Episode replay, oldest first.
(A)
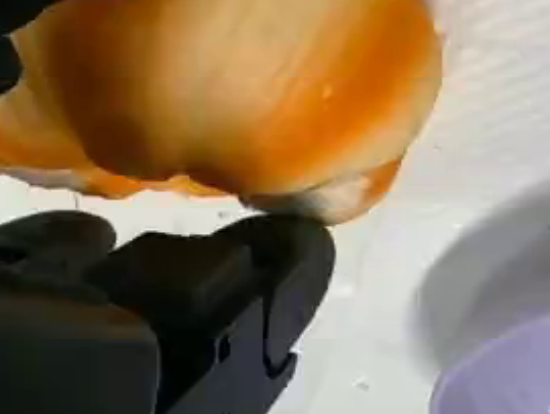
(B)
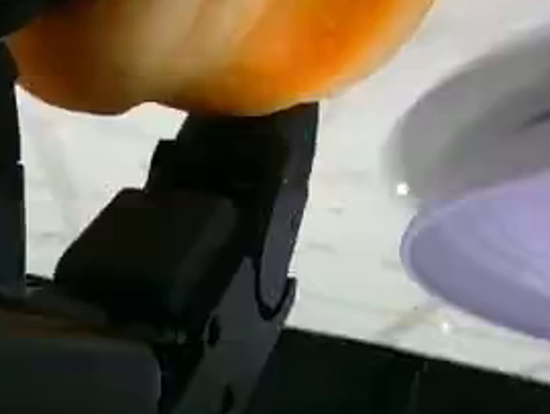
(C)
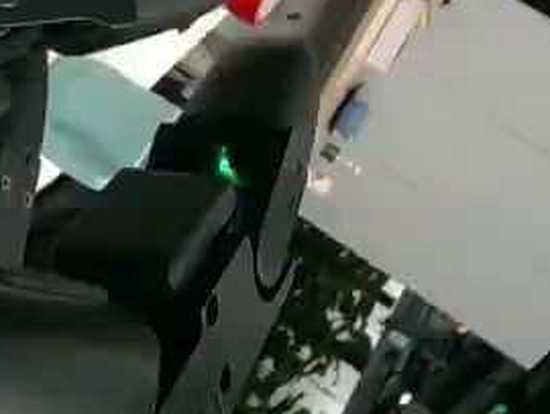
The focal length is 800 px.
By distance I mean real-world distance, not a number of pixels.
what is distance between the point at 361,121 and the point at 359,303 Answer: About 197.2 centimetres.
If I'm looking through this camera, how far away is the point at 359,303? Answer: About 403.9 centimetres.
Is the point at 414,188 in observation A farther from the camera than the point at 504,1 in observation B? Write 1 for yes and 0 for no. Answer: 1
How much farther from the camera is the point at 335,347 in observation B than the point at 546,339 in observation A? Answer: 58.0 centimetres.
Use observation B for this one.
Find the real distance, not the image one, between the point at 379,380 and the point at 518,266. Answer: About 56.1 centimetres.
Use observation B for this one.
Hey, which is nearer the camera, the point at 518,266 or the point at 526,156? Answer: The point at 526,156.
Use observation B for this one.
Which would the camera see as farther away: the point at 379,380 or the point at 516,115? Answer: The point at 379,380.
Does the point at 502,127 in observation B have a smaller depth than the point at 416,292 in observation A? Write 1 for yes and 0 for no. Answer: 1
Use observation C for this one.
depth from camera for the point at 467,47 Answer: About 207.1 centimetres.
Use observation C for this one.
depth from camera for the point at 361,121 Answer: About 220.2 centimetres.
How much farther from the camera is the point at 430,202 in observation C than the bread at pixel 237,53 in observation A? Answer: 224.0 centimetres.
